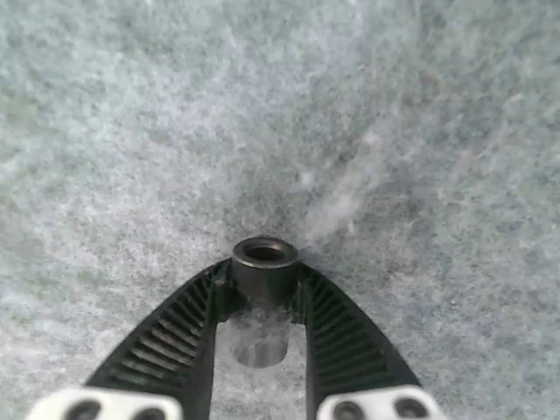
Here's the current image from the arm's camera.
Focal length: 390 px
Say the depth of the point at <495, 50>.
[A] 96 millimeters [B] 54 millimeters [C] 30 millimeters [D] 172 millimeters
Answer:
[A] 96 millimeters
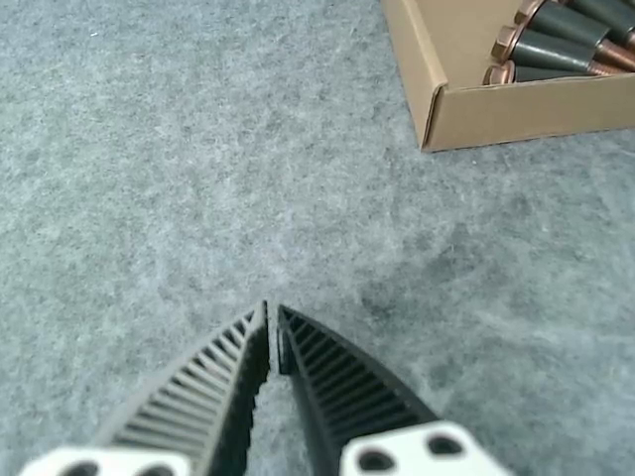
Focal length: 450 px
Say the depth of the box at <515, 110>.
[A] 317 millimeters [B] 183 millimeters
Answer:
[B] 183 millimeters
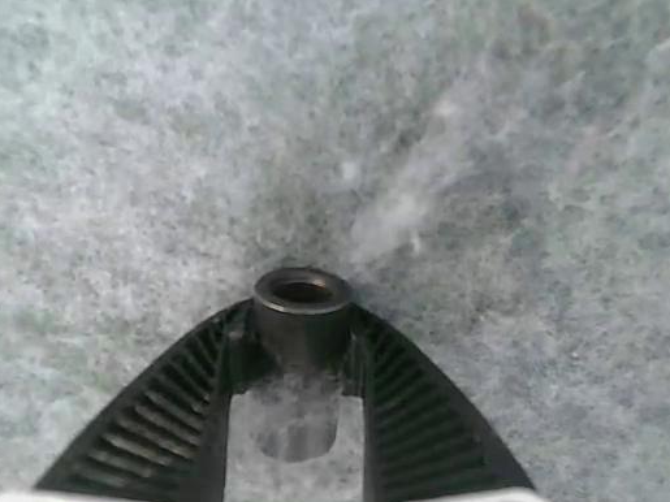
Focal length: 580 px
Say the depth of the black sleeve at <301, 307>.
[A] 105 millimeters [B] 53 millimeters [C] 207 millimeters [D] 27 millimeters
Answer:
[A] 105 millimeters
